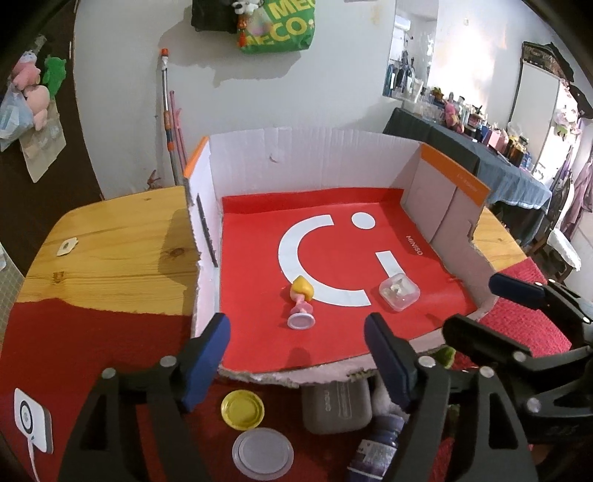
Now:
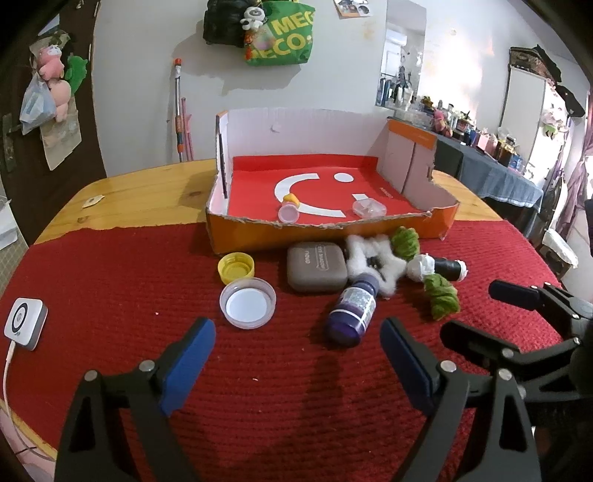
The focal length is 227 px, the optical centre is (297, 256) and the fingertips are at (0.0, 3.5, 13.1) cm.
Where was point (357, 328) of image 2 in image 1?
out of view
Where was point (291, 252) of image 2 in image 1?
[306, 395]
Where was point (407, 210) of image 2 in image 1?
[441, 286]
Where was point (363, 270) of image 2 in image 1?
[389, 408]
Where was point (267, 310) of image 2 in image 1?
[284, 460]
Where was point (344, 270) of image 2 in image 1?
[368, 412]
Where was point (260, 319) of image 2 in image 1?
[278, 471]
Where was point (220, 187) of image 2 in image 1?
[207, 265]
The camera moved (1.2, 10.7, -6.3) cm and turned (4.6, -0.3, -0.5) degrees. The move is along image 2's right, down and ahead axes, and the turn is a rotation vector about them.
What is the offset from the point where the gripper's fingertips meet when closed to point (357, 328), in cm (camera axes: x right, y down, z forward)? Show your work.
In image 1: out of view, so can't triangulate
Depth ≈ 13.3 cm
Right of the camera ≈ 3.8 cm
Down from the camera ≈ 4.5 cm
Offset = (right, down, depth) - fingertips = (3.8, 4.5, 13.3) - (0.0, 3.5, 13.1) = (3.8, 1.0, 0.2) cm
Would closing now pinch that exact spot? maybe
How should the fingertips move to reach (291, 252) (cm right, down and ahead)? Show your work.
In image 1: (306, 395)
Lens distortion: too large to triangulate
Depth ≈ 19.1 cm
Right of the camera = (x - centre x) · depth / focal length = (291 - 297) · 19.1 / 227 = -0.5 cm
Down from the camera = (y - centre y) · depth / focal length = (252 - 256) · 19.1 / 227 = -0.3 cm
Offset = (right, down, depth) - fingertips = (-0.5, -0.3, 19.1) - (0.0, 3.5, 13.1) = (-0.5, -3.8, 6.0) cm
Would closing now pinch that exact spot? no
